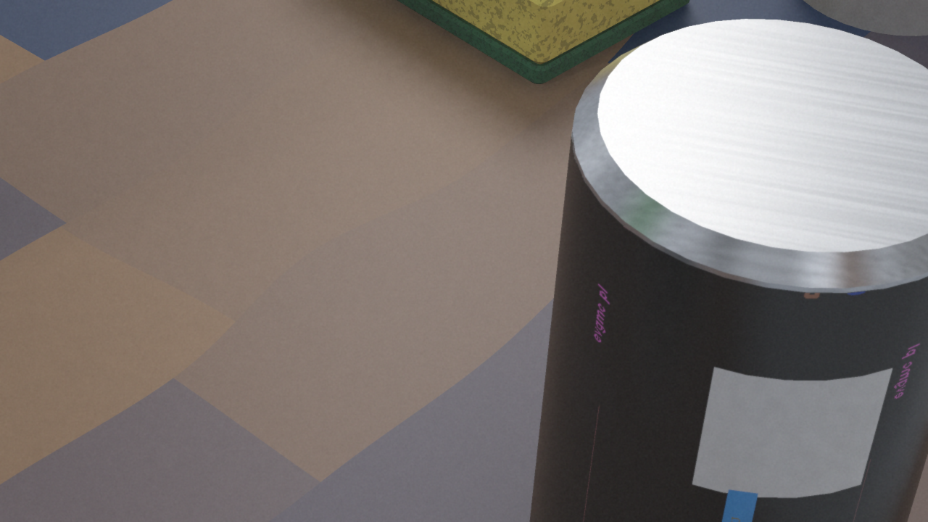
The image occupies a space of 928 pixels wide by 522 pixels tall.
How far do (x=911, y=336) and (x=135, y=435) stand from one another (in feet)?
0.584

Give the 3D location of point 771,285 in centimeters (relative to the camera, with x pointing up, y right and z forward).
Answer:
(-0.4, 4.8, 29.6)

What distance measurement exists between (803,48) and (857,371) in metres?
0.064

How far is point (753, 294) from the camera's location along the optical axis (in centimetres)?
29.8

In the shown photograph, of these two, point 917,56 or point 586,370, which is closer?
point 586,370

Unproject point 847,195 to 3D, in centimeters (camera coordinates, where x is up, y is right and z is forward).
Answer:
(1.1, 6.2, 30.7)

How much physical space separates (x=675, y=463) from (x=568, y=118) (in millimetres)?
193

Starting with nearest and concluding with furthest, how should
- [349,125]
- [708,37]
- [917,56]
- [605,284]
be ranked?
[605,284]
[708,37]
[349,125]
[917,56]

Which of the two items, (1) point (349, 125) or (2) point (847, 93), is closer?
(2) point (847, 93)

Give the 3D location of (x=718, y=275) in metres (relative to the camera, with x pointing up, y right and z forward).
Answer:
(-0.002, 0.040, 0.298)

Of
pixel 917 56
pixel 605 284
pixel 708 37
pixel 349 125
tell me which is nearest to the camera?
pixel 605 284

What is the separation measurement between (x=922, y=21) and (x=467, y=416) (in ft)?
0.679

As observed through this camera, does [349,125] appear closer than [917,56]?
Yes

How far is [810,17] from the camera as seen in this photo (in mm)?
549

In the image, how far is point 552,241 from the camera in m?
0.466

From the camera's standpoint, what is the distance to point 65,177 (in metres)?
0.476

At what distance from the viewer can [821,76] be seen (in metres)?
0.333

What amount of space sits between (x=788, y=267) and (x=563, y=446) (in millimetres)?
72

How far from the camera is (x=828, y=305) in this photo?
0.298 m

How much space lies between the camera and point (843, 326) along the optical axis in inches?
11.85

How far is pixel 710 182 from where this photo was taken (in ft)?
1.010

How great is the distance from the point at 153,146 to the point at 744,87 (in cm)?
20.4

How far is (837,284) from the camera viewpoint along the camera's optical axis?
296mm
